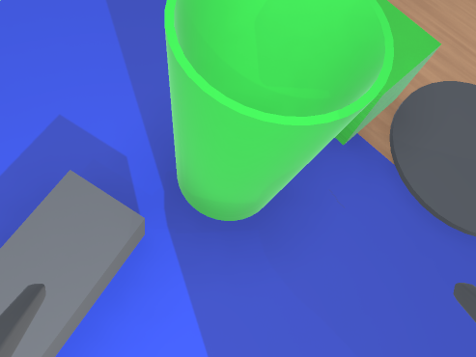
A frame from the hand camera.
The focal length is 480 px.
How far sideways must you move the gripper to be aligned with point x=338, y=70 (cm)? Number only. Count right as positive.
4.1

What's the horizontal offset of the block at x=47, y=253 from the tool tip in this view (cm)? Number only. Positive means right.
-7.8

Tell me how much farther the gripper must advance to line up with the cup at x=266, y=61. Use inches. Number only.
4.6

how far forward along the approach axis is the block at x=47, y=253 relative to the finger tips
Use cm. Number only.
8.3

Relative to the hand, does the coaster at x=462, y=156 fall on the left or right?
right

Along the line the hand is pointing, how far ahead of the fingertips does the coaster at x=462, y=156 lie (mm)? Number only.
165

